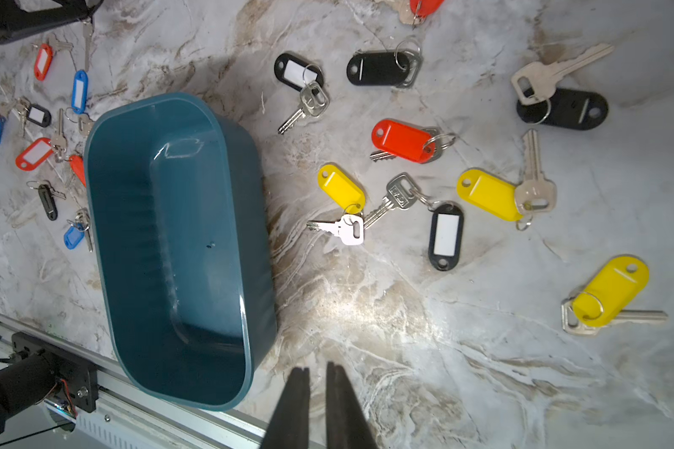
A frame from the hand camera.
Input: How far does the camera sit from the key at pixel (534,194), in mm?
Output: about 193 mm
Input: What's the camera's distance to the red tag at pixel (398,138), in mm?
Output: about 219 mm
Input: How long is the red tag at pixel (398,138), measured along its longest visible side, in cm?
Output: about 4.9 cm
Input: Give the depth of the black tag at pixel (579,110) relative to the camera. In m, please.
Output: about 0.179 m
